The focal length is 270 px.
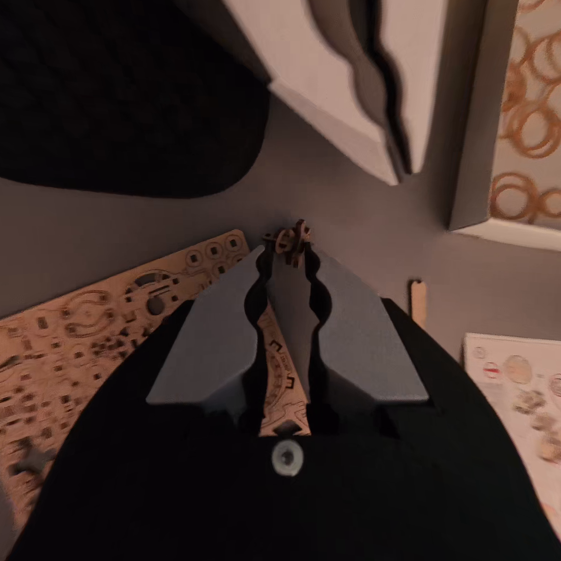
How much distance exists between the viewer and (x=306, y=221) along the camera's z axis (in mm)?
160

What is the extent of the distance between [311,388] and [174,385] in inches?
4.16

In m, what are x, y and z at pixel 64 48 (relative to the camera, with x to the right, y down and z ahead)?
(-0.115, -0.124, 0.144)

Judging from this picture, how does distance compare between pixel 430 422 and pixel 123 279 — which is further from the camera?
pixel 123 279

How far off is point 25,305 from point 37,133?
98 mm

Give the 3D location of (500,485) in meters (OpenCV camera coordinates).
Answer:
(0.041, 0.038, 0.050)

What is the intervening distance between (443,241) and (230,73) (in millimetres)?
153

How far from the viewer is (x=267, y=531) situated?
0.143 ft

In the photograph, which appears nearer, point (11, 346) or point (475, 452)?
point (475, 452)

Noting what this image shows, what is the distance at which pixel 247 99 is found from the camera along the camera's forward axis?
0.146 meters

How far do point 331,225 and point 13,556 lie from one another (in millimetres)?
155

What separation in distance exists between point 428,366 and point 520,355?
132mm

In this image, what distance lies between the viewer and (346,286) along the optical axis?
100 mm

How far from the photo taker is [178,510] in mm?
46

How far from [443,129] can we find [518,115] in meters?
0.045

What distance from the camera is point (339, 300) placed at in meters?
0.093

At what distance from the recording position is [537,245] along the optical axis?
14.9 cm

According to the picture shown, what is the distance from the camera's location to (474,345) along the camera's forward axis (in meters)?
0.155

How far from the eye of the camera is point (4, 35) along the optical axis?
14.5cm

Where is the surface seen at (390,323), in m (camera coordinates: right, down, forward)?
(0.035, 0.013, 0.084)
